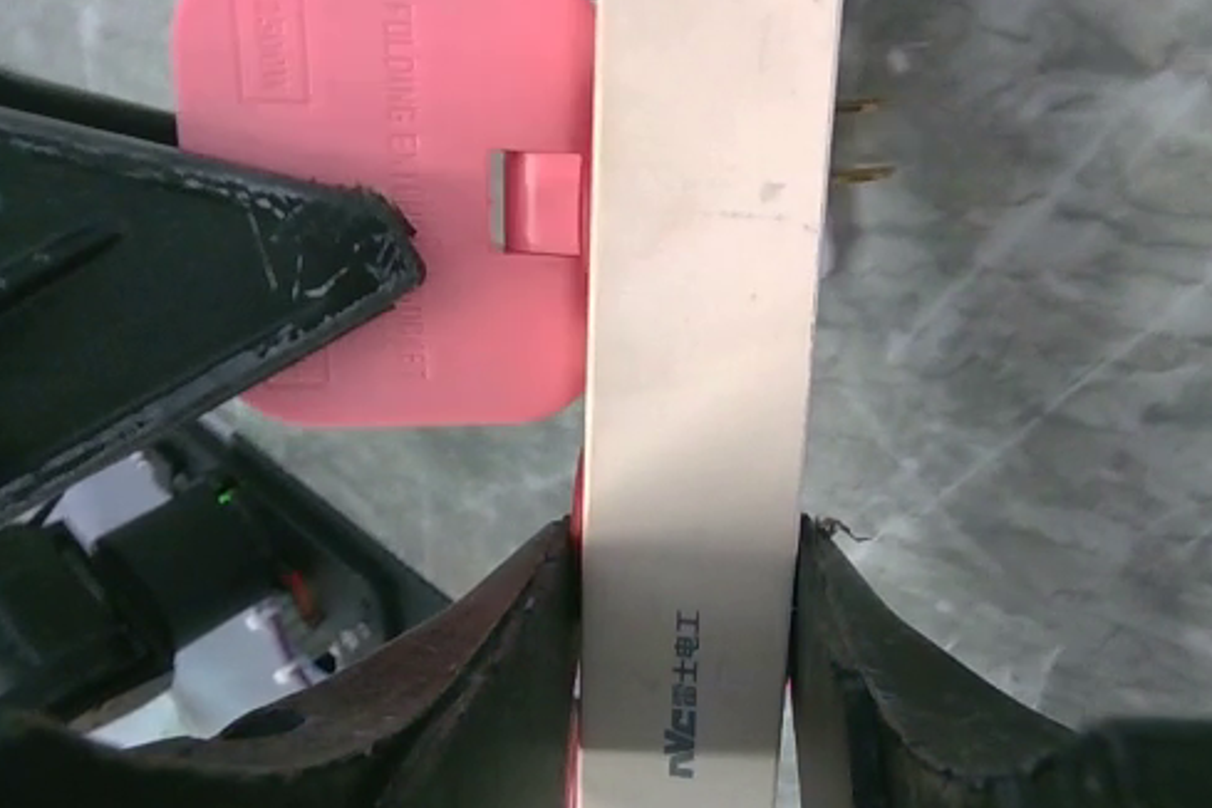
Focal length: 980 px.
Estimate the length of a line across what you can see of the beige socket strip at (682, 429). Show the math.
True size: about 2.7 cm
Edge pixels: (589, 426), (804, 435)
Size in pixels = sqrt((804 - 589)^2 + (435 - 426)^2) = 215 px
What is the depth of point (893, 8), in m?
0.169
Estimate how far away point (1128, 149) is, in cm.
15.6
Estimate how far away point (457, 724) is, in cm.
8.1
